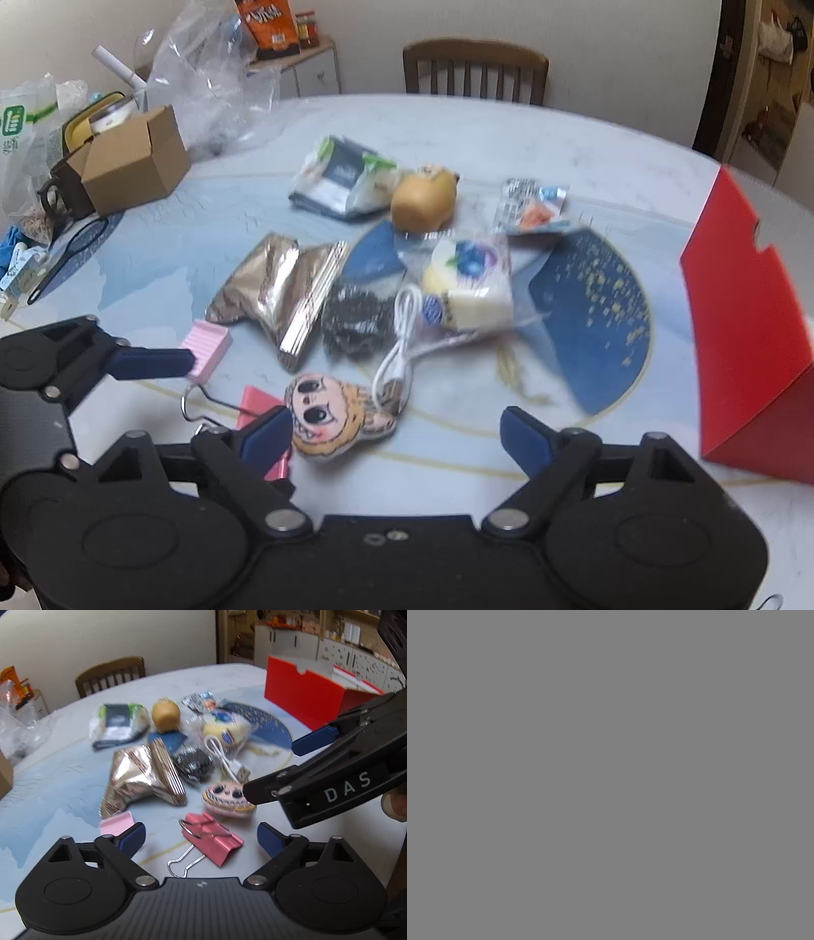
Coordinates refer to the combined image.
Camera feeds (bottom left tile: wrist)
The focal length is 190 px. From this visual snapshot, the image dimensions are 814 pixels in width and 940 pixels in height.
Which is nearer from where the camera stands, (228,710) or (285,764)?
(285,764)

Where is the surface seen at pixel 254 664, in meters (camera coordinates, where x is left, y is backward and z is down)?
(-0.792, -2.338, -1.689)

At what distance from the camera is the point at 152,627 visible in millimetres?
905

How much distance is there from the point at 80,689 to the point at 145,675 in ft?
1.476

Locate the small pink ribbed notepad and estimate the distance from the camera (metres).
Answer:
[117, 823], 0.186 metres

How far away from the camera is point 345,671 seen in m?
0.370

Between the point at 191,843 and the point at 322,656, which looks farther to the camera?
the point at 322,656

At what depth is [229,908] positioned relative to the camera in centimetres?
4.7

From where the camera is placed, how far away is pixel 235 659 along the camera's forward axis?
2640 mm

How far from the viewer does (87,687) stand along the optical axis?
932 mm

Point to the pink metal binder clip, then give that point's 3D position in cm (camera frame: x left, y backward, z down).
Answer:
(211, 839), at (-0.9, -15.6, 5.1)

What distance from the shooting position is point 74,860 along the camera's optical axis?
0.212 feet

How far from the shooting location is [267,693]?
400mm

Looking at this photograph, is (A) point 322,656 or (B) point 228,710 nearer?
(B) point 228,710

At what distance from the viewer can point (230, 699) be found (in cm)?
41.1

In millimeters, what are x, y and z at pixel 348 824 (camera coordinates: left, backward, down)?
(-176, -172, 55)

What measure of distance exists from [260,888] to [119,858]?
0.194 ft

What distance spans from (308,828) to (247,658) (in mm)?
2975

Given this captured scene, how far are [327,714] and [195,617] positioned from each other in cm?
128.2
